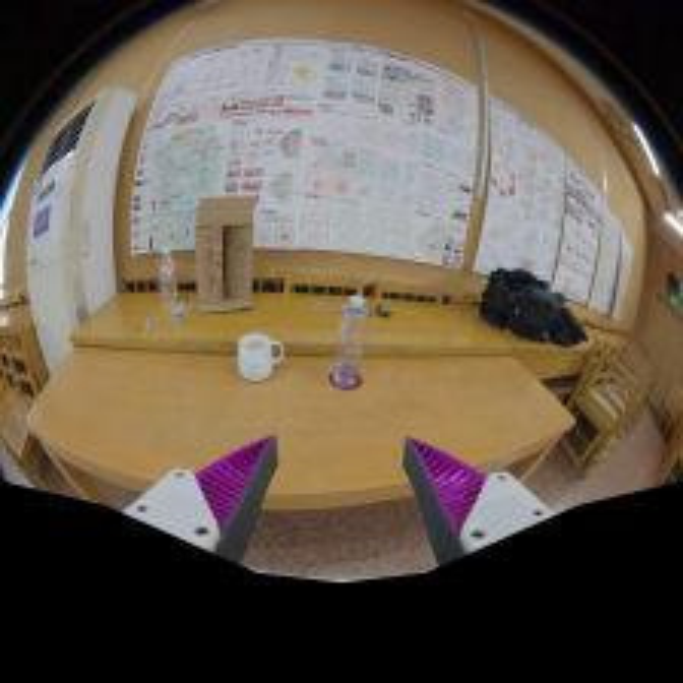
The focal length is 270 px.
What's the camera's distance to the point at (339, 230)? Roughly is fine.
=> roughly 109 centimetres
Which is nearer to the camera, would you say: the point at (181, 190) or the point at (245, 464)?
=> the point at (245, 464)
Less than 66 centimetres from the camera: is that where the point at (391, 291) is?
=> nope
